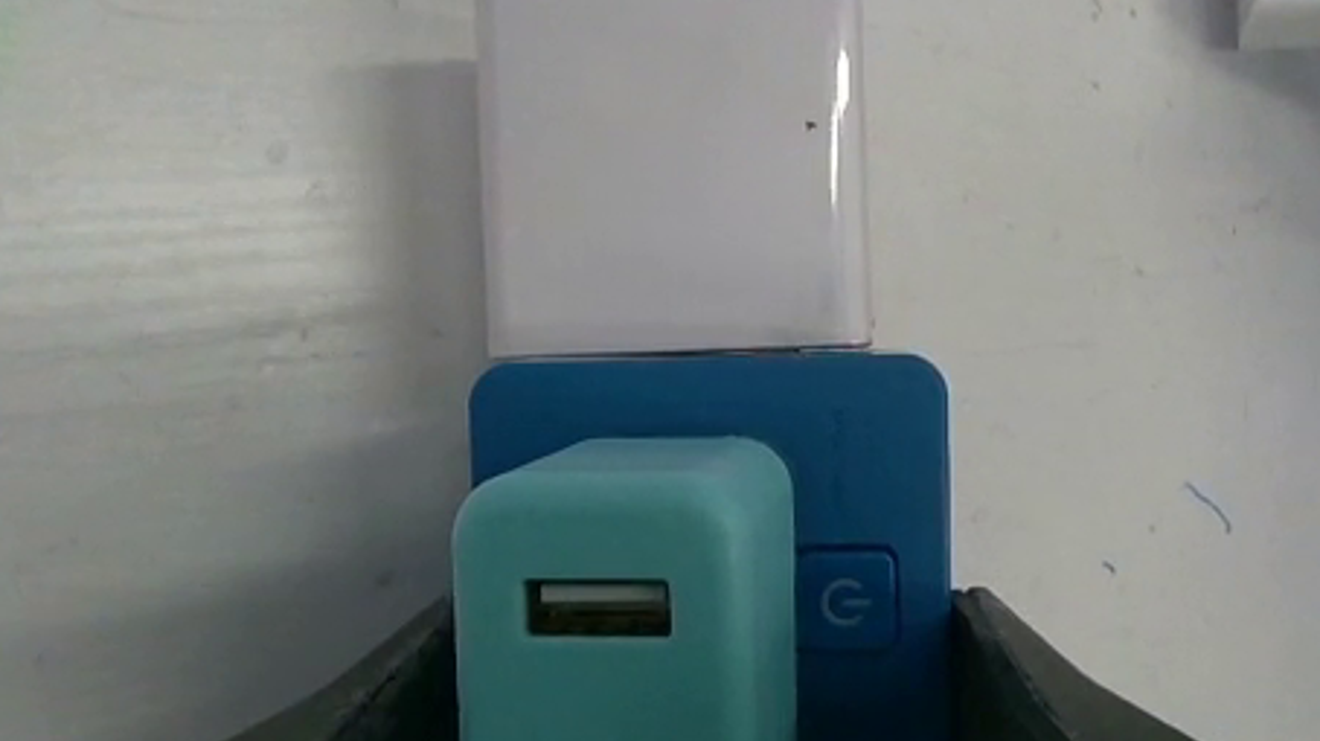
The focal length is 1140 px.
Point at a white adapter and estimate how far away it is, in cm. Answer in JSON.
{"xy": [670, 97], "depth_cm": 14.6}
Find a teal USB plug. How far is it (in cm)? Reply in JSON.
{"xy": [626, 568], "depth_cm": 10.0}
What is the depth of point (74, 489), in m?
0.15
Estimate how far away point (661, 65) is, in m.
0.14
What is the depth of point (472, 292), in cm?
18.8
